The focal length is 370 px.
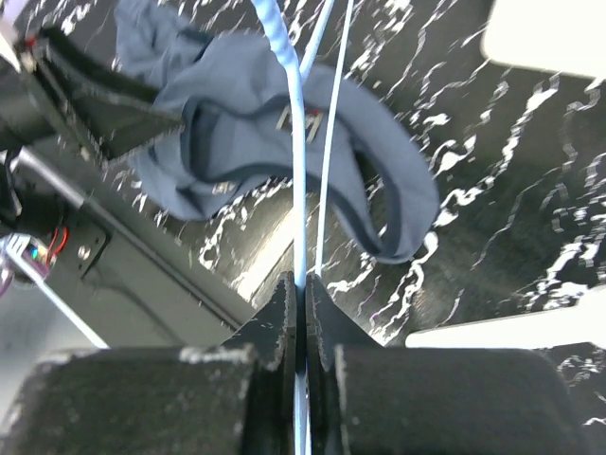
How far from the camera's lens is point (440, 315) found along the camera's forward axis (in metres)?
0.38

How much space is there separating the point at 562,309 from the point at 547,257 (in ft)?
0.17

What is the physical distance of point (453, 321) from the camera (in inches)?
14.71

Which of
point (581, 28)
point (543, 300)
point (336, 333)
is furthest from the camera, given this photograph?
point (581, 28)

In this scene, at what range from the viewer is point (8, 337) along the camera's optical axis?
1.655ft

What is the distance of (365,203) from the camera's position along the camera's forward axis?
0.40 m

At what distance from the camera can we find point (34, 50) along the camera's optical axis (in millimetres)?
280

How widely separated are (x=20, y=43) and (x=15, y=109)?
5.2cm

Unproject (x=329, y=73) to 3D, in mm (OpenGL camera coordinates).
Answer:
(25, 174, -408)

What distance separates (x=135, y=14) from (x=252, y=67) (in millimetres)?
278

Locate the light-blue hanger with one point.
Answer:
(295, 142)

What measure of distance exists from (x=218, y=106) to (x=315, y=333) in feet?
1.16

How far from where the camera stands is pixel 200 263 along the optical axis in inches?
17.81

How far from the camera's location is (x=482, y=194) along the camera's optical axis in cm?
38.3

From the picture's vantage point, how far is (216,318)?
434mm

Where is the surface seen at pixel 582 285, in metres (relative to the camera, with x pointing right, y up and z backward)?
(0.264, -0.052, -0.351)

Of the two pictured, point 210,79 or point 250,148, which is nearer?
point 210,79

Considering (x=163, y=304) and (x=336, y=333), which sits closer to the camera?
(x=336, y=333)
